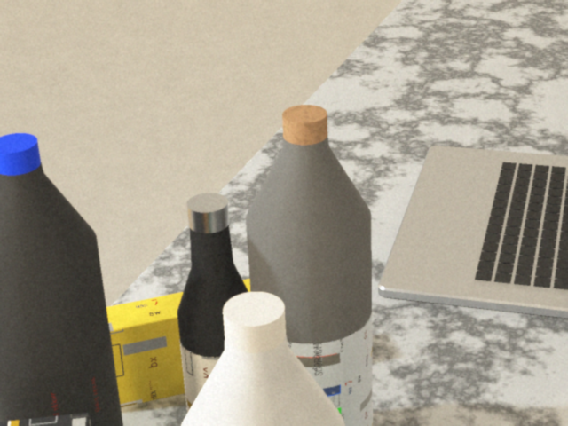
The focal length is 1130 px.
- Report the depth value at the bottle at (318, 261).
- ~0.759 m
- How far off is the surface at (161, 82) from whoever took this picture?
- ~3.832 m
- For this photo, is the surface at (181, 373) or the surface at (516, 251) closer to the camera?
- the surface at (181, 373)
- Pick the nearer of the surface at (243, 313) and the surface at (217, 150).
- the surface at (243, 313)
